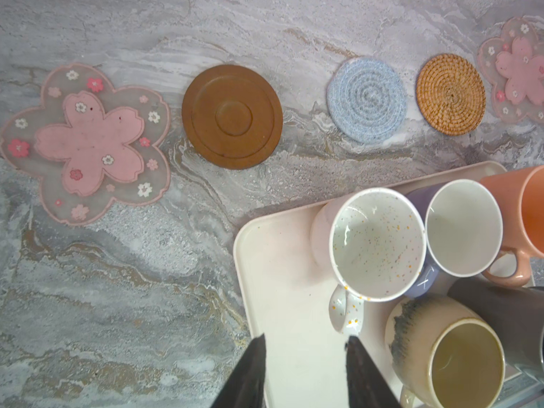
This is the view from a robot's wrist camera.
Fingers up or down in cam image for the rattan coaster at (451,93)	up
TCP delta to the blue-grey crocheted coaster at (367,97)	right by 8.2 centimeters; up by 7.0 centimeters; forward by 27.4 centimeters
left or right from the jaws to the rattan coaster at (451,93)	right
lateral correction for the wooden disc at (231,103)	left by 8.1 centimeters
TCP vertical move in camera frame for the wooden disc at (231,103)	up
gripper advance to level with the rattan coaster at (451,93)	30.4 centimeters
remaining stroke from fingertips to the wooden disc at (231,103)	23.5 centimeters
